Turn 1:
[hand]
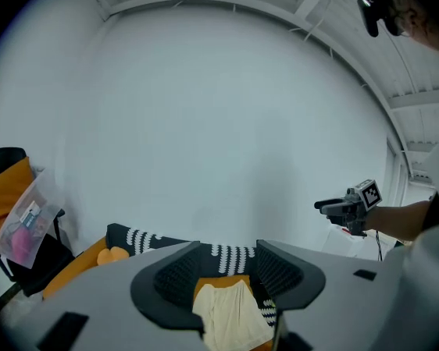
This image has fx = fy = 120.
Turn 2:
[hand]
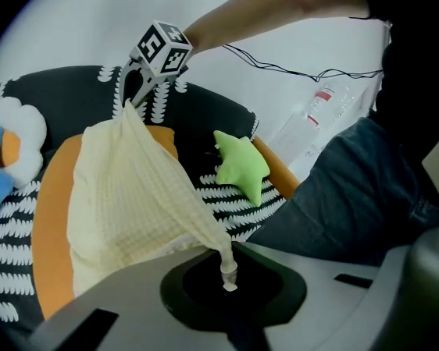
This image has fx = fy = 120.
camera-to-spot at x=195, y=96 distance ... 42.7 centimeters
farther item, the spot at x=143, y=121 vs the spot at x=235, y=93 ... the spot at x=235, y=93
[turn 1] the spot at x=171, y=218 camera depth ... 70.6 centimeters
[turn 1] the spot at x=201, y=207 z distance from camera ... 70.9 centimeters
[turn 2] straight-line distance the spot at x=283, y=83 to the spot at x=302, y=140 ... 47.0 centimeters
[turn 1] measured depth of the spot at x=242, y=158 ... 69.6 centimeters
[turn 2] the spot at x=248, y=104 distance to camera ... 61.7 centimeters
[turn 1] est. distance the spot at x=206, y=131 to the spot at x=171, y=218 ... 57.7 centimeters
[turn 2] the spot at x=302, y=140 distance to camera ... 81.6 centimeters
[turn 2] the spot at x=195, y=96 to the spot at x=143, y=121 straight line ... 22.0 centimeters
